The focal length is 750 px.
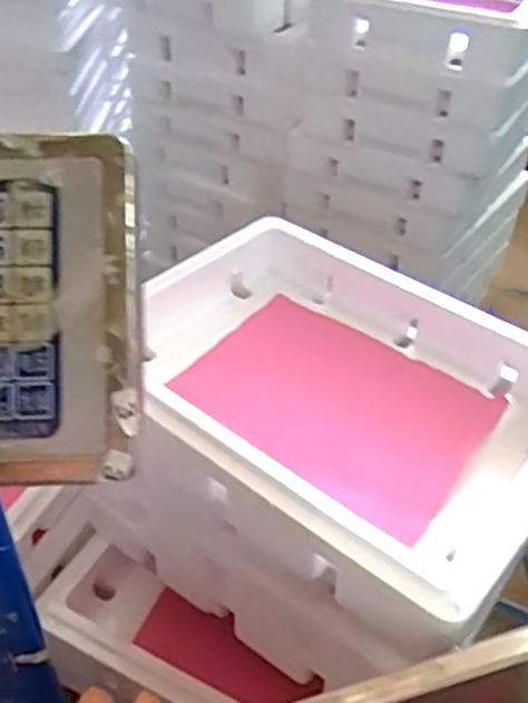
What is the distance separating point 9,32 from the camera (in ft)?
3.19

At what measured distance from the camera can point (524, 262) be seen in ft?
5.15

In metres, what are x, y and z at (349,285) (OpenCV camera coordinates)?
(0.080, -0.061, 0.697)

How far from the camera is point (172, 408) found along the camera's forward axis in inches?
19.28

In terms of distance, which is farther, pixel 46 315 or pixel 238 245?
pixel 238 245

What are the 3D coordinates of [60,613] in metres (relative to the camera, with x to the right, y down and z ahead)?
(-0.178, 0.229, 0.653)

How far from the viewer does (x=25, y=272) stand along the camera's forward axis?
12.29 inches

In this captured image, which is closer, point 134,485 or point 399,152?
point 134,485

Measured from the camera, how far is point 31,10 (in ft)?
3.12

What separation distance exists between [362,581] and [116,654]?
0.30 meters

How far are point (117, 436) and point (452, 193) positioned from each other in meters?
0.74

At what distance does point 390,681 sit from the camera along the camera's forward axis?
0.39 m

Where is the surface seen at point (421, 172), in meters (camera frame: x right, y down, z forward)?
(0.202, -0.230, 0.960)

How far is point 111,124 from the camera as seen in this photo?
1221mm

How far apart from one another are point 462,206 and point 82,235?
75.6cm

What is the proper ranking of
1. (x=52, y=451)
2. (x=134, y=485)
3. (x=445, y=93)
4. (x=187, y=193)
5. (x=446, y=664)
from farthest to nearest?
1. (x=187, y=193)
2. (x=445, y=93)
3. (x=134, y=485)
4. (x=446, y=664)
5. (x=52, y=451)

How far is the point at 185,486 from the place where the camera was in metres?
0.53

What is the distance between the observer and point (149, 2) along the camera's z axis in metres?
1.06

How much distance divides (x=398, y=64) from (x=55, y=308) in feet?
2.33

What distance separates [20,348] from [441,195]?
75.6cm

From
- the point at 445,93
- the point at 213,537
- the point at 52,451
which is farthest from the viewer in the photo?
the point at 445,93

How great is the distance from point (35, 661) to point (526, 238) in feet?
4.70

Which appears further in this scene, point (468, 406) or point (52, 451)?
point (468, 406)
